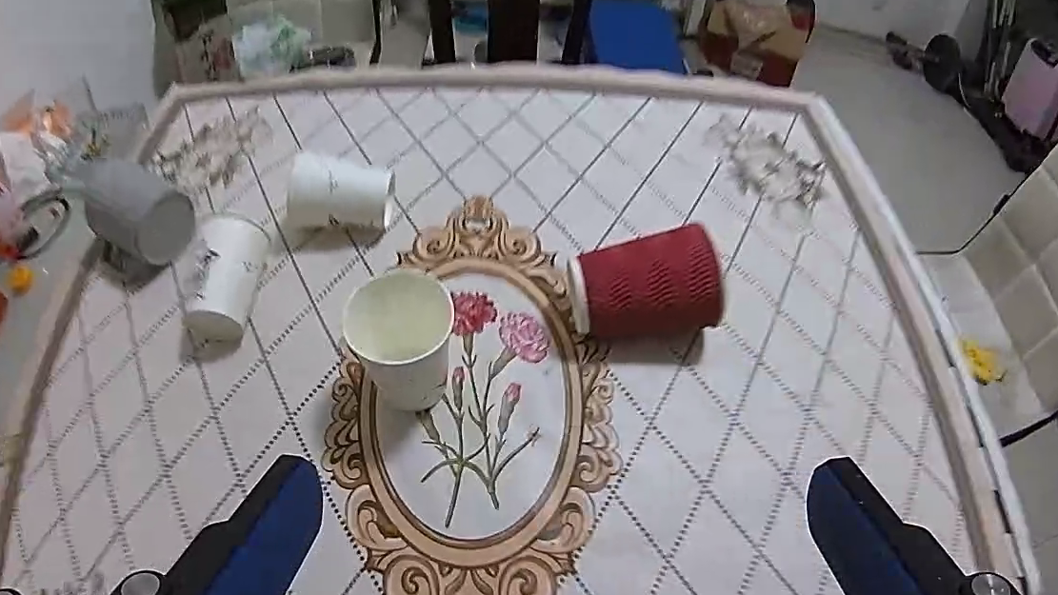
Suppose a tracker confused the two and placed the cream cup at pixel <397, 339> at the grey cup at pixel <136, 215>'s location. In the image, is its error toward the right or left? left
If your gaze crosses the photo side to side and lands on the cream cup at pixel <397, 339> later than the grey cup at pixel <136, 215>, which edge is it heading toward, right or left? right
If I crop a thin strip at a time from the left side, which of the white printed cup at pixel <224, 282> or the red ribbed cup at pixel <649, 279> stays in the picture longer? the red ribbed cup
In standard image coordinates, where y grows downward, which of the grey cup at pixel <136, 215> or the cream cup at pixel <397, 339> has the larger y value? the cream cup
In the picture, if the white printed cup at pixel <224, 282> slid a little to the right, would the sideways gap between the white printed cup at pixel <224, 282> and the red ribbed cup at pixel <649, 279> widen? no
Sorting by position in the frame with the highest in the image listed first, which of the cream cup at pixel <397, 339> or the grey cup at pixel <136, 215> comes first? the grey cup
